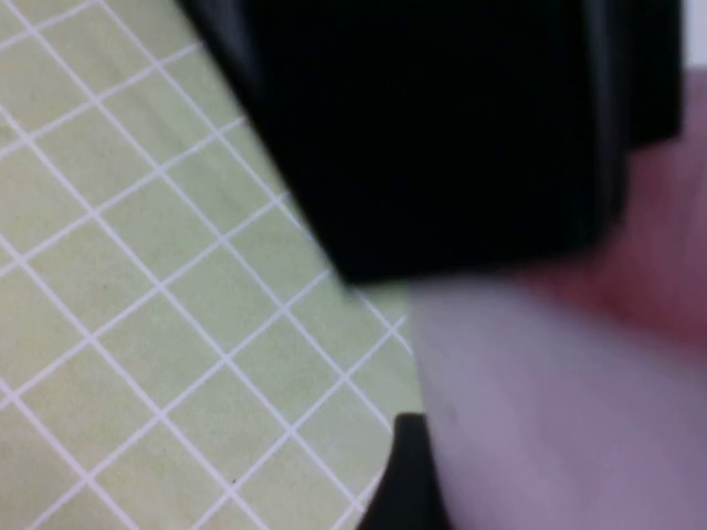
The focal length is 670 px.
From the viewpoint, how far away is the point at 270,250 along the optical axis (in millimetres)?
363

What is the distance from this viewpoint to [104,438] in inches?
11.87

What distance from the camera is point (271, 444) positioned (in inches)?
12.94

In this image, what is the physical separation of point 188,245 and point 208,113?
0.263 feet

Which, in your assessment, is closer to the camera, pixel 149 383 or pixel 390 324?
pixel 149 383

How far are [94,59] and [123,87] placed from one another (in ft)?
0.069

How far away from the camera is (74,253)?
0.321 metres

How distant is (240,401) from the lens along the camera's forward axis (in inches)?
12.96

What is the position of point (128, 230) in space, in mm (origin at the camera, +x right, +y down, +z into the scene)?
(-108, -22, 334)

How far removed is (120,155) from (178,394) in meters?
0.127

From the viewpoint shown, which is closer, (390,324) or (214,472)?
(214,472)

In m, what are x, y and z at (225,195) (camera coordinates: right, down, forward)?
(-0.065, -0.042, 0.362)

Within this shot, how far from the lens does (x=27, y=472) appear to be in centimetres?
28.7

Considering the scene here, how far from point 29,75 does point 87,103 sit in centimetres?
3.0

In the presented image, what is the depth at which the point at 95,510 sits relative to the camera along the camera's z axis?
0.958 ft

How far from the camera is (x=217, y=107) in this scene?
1.231 feet
